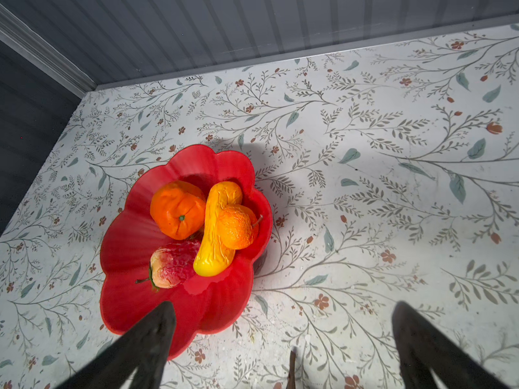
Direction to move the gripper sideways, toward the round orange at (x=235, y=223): left.
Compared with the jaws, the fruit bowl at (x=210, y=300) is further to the left in the image.
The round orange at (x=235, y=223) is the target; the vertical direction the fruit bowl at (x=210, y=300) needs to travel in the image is up.
